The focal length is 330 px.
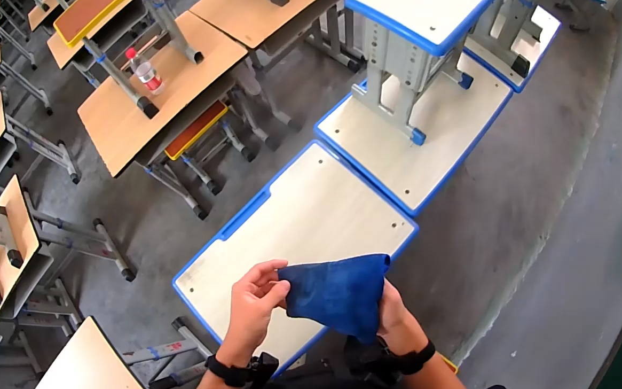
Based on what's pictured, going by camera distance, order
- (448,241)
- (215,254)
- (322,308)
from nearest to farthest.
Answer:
(322,308) < (215,254) < (448,241)

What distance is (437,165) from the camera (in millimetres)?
882

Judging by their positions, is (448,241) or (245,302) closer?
(245,302)

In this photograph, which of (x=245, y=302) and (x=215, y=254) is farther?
(x=215, y=254)

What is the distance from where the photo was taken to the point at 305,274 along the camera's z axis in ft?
1.516

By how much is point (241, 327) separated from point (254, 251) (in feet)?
1.365

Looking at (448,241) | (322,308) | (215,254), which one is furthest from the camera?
(448,241)

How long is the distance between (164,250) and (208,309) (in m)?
0.949

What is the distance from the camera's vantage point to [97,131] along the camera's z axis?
1.038 meters

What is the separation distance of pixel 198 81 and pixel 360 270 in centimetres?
94.2

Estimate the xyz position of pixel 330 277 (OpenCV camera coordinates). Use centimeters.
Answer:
(2.7, 11.2, 43.6)

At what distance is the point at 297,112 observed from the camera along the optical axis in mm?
1736

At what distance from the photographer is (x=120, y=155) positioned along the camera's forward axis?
3.279ft

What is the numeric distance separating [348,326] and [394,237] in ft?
1.462

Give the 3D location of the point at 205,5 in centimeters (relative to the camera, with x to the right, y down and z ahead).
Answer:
(-44.6, -80.3, 117.3)

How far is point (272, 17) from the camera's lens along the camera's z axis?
1.122 meters

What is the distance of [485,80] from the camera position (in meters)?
0.923

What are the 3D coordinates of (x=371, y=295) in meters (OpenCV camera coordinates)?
(0.076, 0.127, 0.394)

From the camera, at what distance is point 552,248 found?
4.242ft

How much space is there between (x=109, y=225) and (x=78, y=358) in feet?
3.621

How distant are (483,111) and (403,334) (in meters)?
0.798

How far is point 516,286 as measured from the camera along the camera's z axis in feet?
4.508
